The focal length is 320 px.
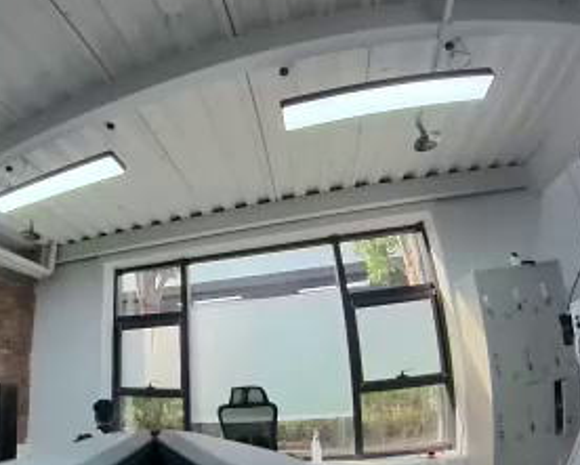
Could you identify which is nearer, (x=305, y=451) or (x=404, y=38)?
(x=404, y=38)

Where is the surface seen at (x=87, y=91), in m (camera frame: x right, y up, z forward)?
(-1.080, 0.866, 1.509)

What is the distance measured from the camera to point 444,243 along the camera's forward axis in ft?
10.18

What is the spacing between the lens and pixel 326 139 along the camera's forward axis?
2.52 metres

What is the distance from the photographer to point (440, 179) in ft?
10.59

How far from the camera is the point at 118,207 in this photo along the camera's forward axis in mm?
2745

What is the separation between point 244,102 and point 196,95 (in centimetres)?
31.4

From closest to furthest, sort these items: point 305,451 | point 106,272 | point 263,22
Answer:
point 263,22 < point 305,451 < point 106,272

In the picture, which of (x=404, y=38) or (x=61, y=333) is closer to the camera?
(x=404, y=38)

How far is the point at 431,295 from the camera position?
3.19 meters

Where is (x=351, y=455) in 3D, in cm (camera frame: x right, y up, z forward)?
(72.0, -200.4, 267.5)

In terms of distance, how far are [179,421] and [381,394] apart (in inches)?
79.80

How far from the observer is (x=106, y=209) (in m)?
2.73

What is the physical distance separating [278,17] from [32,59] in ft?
4.25

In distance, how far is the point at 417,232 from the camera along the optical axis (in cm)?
346.1

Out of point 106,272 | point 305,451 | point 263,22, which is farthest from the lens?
point 106,272

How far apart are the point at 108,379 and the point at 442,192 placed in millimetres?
3924

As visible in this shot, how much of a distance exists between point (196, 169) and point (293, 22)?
1372 mm

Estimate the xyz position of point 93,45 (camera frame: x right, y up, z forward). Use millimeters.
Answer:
(-902, 1012, 1312)

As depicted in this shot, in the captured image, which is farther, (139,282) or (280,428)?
(139,282)

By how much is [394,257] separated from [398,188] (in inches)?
27.07

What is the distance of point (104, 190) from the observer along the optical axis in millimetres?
2446

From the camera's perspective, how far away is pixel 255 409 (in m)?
2.38
